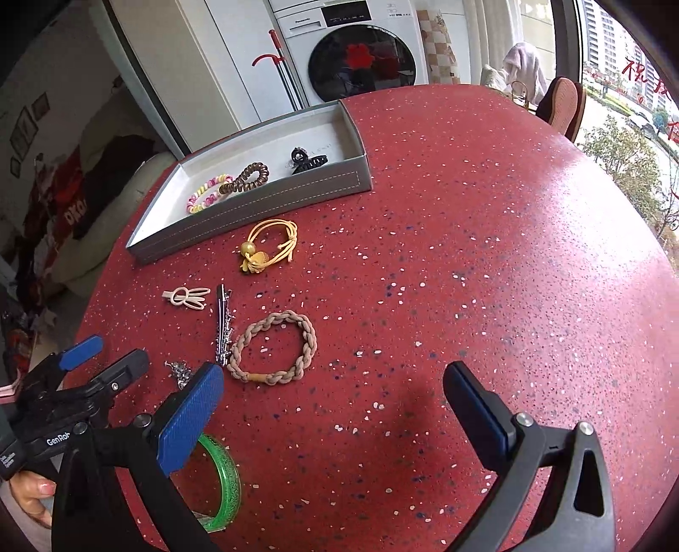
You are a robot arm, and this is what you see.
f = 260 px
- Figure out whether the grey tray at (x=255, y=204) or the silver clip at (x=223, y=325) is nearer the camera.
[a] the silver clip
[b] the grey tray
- [a]
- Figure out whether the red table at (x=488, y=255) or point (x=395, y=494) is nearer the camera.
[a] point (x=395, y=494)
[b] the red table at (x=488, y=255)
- [a]
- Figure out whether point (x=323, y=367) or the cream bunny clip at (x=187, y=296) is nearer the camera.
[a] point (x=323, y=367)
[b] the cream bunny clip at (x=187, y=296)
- [a]
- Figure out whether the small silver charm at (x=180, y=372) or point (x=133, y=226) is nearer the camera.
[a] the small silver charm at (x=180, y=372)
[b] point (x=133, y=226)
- [a]
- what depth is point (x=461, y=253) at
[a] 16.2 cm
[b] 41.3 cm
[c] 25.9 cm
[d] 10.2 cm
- [a]
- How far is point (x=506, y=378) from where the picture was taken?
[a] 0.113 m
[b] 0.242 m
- [a]
